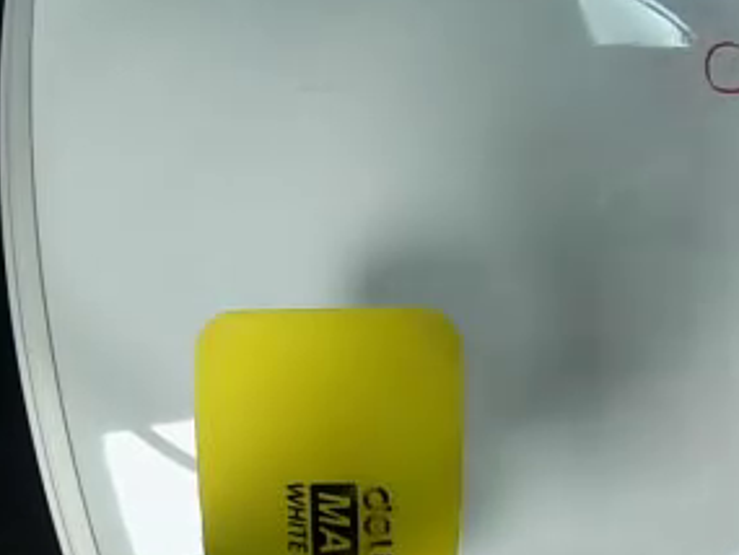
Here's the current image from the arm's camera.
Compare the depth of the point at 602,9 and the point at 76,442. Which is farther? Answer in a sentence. Of the point at 602,9 and the point at 76,442, the one sitting further away is the point at 602,9.
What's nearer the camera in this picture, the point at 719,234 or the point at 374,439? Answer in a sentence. Of the point at 719,234 and the point at 374,439, the lower depth value goes to the point at 374,439.
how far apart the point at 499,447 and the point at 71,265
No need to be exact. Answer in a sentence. The estimated distance from the point at 71,265 to the point at 499,447 is 7 inches.
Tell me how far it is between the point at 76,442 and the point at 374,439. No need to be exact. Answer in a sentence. Taking depth into account, the point at 76,442 and the point at 374,439 are 6 inches apart.
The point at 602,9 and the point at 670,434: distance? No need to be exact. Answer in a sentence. Measured point to point, the point at 602,9 and the point at 670,434 are 7 inches apart.
